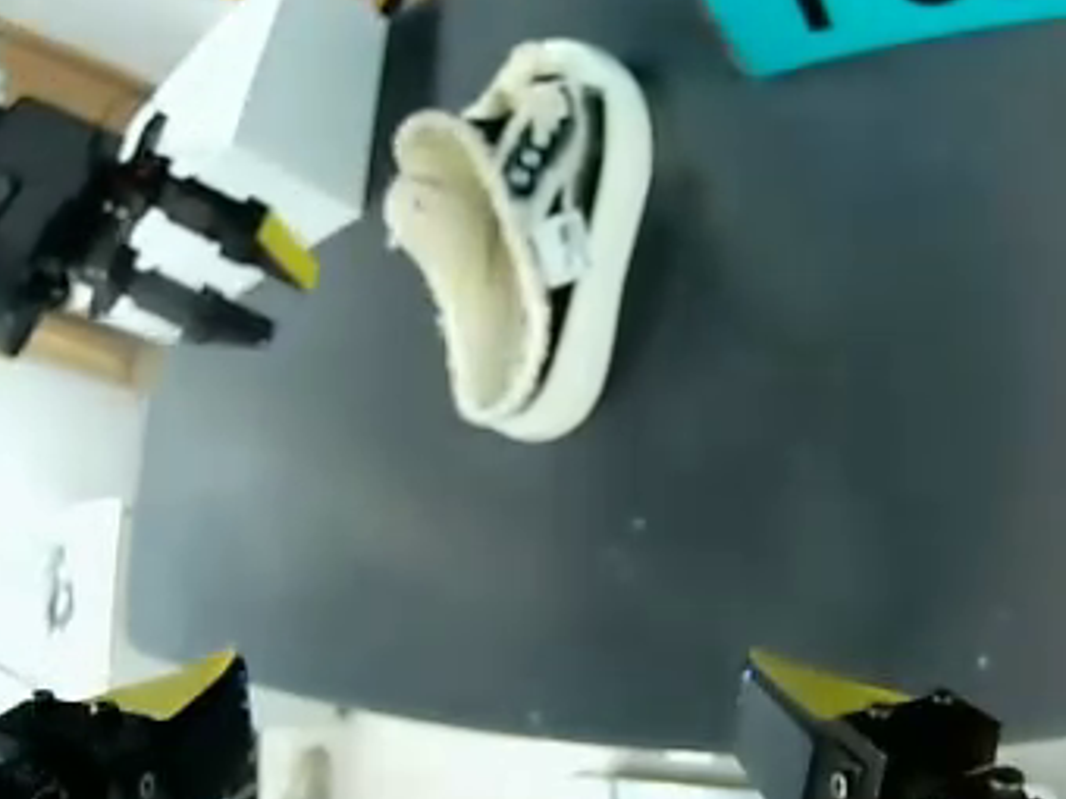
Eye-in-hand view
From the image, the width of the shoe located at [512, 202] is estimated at 5.6 inches.
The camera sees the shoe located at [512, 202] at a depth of 12.0 inches.
